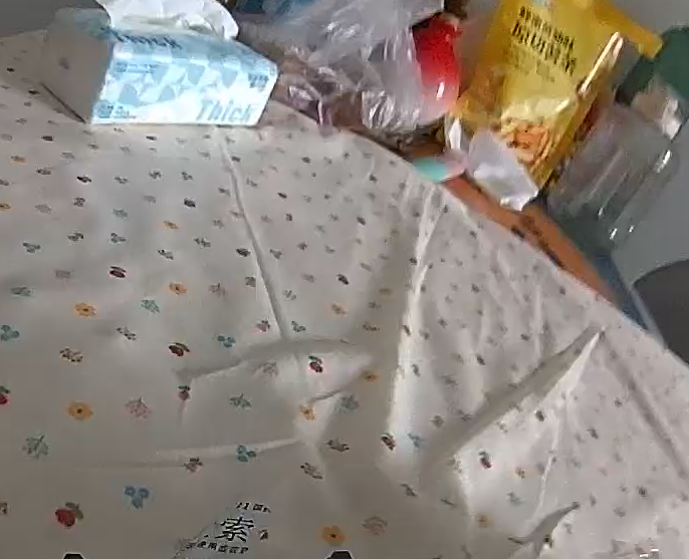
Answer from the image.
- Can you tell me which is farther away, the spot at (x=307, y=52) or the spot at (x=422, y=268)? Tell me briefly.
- Probably the spot at (x=307, y=52).
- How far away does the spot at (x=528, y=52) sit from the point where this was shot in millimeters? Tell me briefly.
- Its depth is about 695 mm.
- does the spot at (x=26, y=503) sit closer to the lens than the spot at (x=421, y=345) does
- Yes.
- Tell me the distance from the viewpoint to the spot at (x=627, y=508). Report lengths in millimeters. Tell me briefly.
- It's about 298 mm away.
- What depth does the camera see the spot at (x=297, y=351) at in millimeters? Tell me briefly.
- Around 250 mm.
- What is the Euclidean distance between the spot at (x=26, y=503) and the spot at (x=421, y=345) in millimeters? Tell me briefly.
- roughly 213 mm
